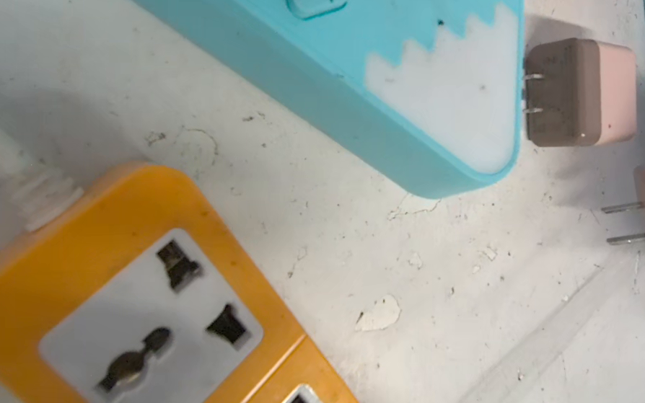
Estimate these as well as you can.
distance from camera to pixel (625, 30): 0.237 m
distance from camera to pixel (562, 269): 0.223 m
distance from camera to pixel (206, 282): 0.117 m
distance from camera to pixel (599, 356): 0.242 m
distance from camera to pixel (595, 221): 0.233 m
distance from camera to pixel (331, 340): 0.169 m
